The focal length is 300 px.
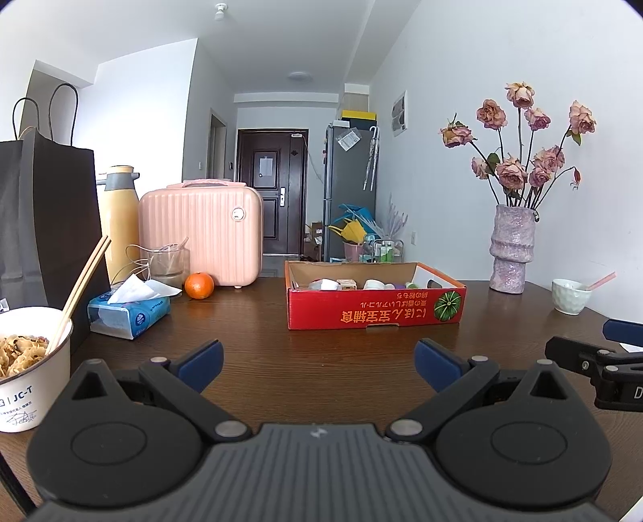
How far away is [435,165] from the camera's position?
5.629 ft

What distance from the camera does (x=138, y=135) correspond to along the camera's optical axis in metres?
2.447

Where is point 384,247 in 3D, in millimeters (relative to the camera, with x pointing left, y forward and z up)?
(-472, 2172, 151)

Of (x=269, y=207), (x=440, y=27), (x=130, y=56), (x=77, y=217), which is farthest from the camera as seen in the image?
(x=269, y=207)

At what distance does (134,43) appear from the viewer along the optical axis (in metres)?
2.022

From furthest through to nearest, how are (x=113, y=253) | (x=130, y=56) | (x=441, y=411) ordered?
(x=130, y=56)
(x=113, y=253)
(x=441, y=411)

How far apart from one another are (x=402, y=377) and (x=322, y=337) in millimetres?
152

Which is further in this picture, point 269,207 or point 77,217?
point 269,207

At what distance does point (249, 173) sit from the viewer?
470.7 centimetres

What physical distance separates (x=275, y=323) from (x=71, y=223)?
395mm

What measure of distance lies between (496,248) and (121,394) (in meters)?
0.866

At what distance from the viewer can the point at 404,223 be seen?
7.596 feet

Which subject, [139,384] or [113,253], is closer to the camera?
[139,384]

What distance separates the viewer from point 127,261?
64.6 centimetres

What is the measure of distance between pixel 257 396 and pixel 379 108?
331.9cm

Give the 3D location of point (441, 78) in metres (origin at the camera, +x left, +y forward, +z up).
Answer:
(-0.744, 1.479, 1.167)

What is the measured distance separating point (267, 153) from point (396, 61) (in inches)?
112.39

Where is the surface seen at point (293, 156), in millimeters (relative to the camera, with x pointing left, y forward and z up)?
(432, 4693, 1832)

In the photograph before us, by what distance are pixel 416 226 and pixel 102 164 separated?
316.4cm

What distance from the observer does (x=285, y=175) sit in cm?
475.5

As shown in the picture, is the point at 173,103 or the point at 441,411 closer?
the point at 441,411

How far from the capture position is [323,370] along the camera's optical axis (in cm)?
37.3

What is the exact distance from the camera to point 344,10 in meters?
1.895
